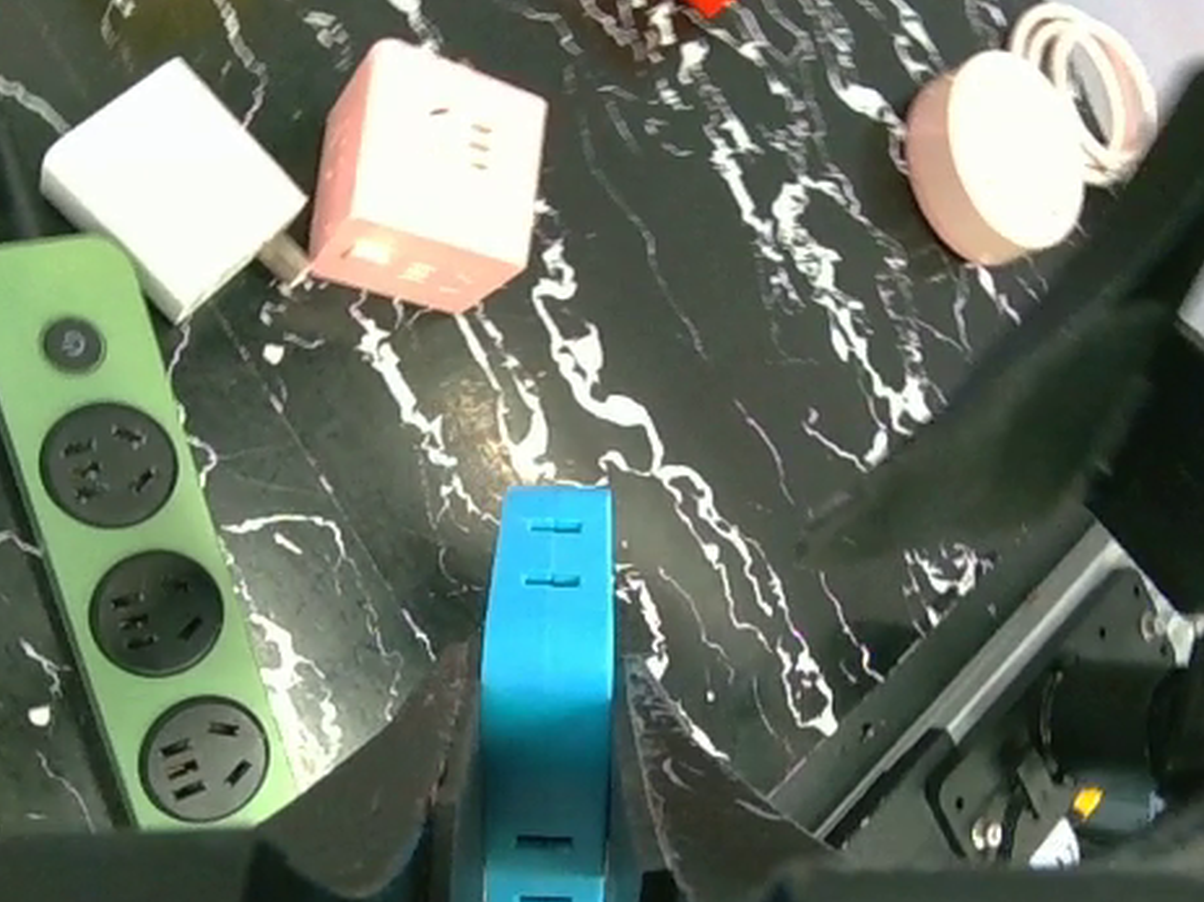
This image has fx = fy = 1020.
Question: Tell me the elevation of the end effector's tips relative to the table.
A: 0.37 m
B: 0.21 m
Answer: B

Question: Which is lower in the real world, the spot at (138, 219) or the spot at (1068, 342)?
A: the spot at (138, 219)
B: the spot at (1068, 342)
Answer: A

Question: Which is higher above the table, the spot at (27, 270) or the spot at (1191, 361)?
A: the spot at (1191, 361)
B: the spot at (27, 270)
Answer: A

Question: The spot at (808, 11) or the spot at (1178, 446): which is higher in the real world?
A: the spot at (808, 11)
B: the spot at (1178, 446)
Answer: B

